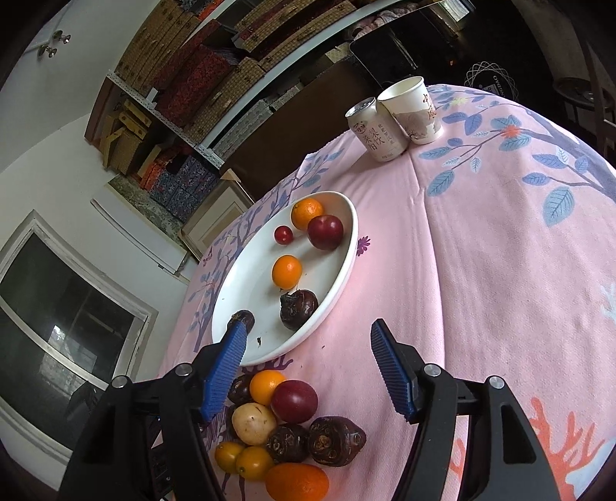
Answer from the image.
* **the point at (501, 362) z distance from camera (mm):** 97
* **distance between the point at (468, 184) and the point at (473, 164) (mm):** 30
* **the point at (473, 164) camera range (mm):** 185
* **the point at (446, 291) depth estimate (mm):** 154
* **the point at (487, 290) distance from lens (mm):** 128
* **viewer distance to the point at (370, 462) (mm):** 114
